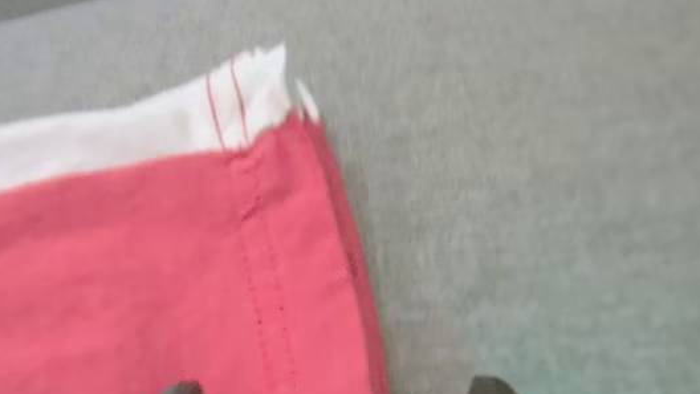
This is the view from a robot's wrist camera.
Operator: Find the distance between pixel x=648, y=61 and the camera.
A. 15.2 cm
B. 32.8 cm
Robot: A. 15.2 cm
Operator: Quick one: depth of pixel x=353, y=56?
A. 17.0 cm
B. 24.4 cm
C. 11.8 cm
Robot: A. 17.0 cm
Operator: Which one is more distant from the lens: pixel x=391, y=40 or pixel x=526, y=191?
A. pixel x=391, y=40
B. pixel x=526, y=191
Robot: A. pixel x=391, y=40
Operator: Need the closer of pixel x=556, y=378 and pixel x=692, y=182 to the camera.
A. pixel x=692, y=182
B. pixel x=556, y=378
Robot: B. pixel x=556, y=378
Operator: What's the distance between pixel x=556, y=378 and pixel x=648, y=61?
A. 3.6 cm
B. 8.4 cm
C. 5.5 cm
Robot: B. 8.4 cm
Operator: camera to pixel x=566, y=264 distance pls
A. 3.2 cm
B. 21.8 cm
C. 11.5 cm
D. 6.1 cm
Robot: C. 11.5 cm
